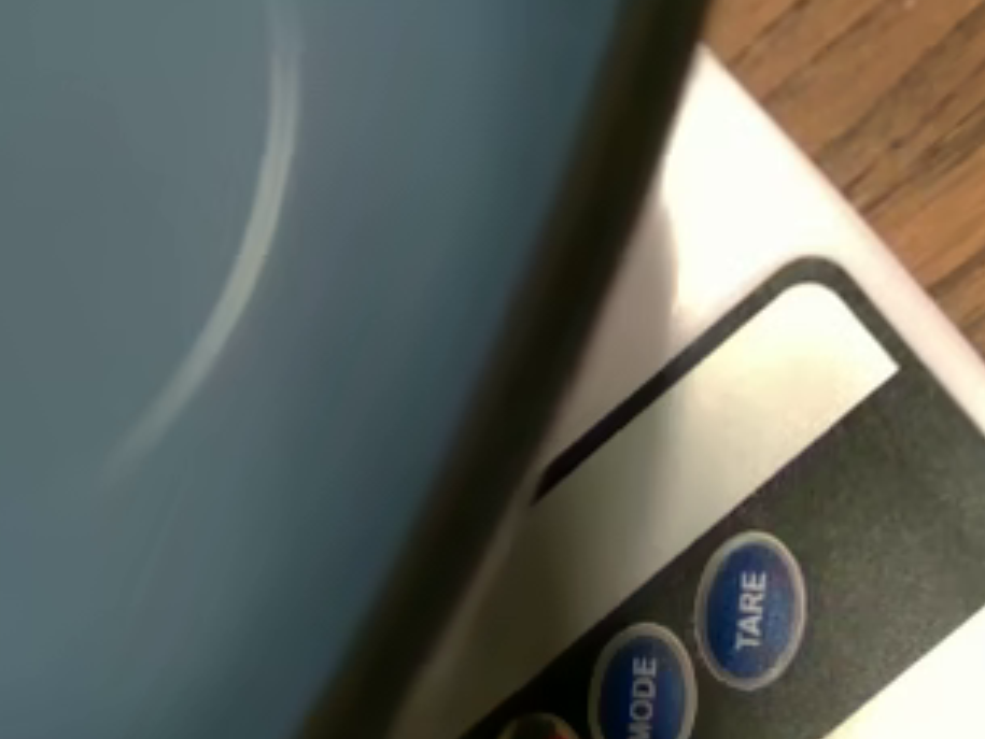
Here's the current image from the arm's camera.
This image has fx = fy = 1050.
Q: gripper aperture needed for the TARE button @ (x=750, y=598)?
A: 1 centimetre.
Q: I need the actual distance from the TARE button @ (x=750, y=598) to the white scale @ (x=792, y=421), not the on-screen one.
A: 2 centimetres.
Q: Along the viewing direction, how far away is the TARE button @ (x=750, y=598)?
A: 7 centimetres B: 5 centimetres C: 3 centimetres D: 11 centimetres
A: D
